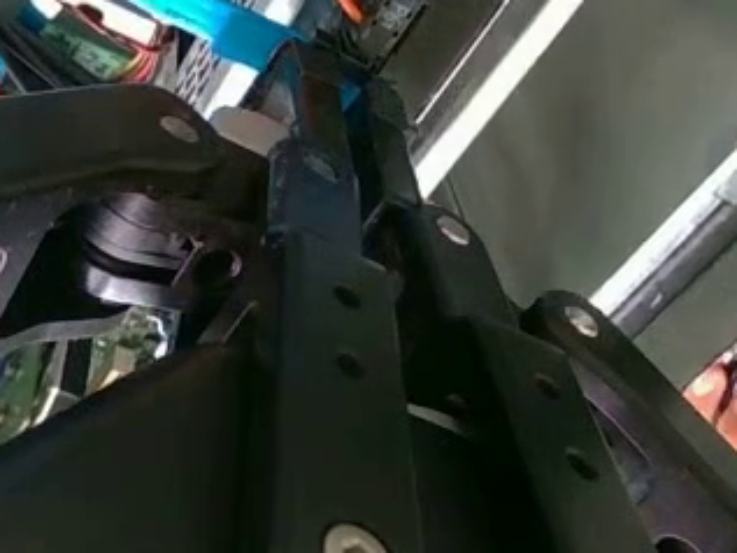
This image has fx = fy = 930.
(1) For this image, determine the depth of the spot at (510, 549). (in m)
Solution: around 0.084 meters
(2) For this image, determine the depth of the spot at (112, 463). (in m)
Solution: around 0.071 meters
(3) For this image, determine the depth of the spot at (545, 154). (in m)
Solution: around 0.255 meters
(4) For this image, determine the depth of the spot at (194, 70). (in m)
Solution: around 0.197 meters
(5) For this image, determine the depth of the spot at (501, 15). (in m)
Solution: around 0.157 meters
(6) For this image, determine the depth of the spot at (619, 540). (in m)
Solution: around 0.082 meters
